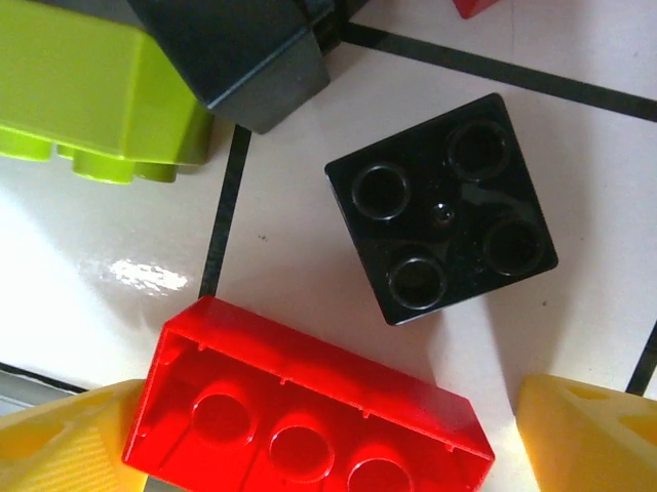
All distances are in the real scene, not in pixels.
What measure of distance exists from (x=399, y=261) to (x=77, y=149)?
5.5 cm

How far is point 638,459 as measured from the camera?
0.057 m

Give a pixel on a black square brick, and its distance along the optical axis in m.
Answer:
(441, 208), 0.071 m

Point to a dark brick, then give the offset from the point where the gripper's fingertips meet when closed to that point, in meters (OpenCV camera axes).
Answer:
(241, 46), offset (-0.014, -0.063, -0.037)

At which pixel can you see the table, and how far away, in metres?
[113,287], 0.097 metres

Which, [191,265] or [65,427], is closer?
[65,427]

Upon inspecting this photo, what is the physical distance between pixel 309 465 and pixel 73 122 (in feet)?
0.236

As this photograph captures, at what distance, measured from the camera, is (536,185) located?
0.084m

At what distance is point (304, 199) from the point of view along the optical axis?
0.292 feet

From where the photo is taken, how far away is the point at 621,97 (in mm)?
80

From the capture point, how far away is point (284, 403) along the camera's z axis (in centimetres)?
8.3

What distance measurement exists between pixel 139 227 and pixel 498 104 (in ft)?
0.261

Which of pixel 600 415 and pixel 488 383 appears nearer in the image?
pixel 600 415

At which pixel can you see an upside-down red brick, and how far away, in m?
(308,405), 0.083 m

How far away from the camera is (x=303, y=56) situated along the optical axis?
6.3cm

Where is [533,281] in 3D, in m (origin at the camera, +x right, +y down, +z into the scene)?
(0.044, 0.007, 0.087)

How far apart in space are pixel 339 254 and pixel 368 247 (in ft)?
0.064

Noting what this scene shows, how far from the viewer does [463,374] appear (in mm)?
92

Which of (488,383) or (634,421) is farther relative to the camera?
(488,383)

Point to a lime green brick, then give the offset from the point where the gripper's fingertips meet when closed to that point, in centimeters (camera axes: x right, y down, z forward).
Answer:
(92,92), offset (-3.7, -5.8, -3.4)

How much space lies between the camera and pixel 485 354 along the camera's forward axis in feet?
0.297

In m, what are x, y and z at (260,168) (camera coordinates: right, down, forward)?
(-0.015, -0.018, 0.089)
